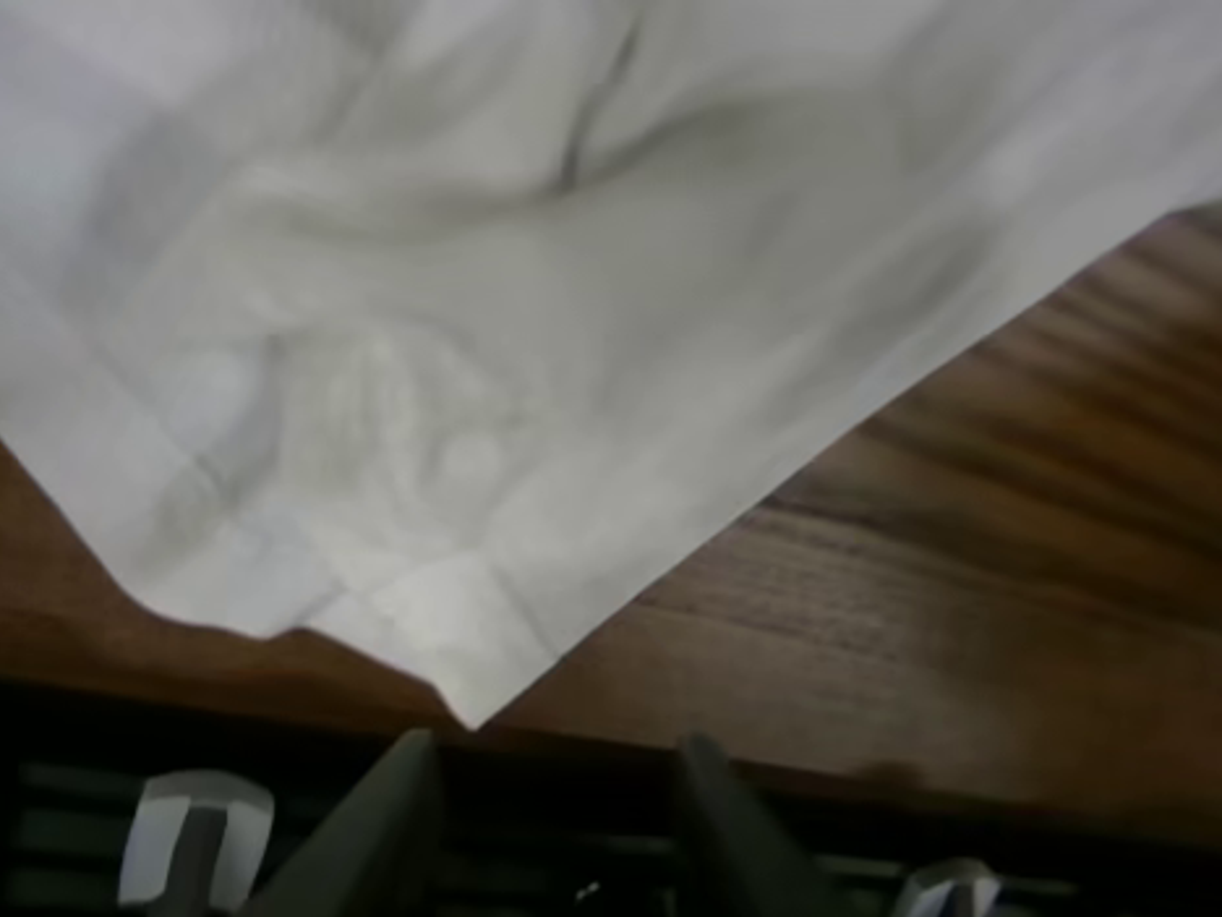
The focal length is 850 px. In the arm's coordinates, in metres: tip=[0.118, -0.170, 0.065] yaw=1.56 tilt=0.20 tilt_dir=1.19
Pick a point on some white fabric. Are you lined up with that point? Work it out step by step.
White fabric: at (309, 369)
Where the gripper would land: (490, 477)
Gap right in the image ≈ -0.029 m
Gap up in the image ≈ 0.020 m
Image right, in the arm's axes = (cos(yaw), sin(yaw)) = (cos(1.56), sin(1.56)) = (0.011, 1.000)
Image up, in the arm's axes = (-sin(yaw), cos(yaw)) = (-1.000, 0.011)
Move = gap right * image right + gap up * image up = -0.029 * (0.011, 1.000) + 0.020 * (-1.000, 0.011) = (-0.020, -0.029) m
Goal = tip + move = (0.118, -0.170) + (-0.020, -0.029) = (0.098, -0.199) m
Length of the move = sqrt((-0.020)^2 + (-0.029)^2) = 0.035 m
Lined up (within 0.02 m)? 0.035 >= 0.02, so no
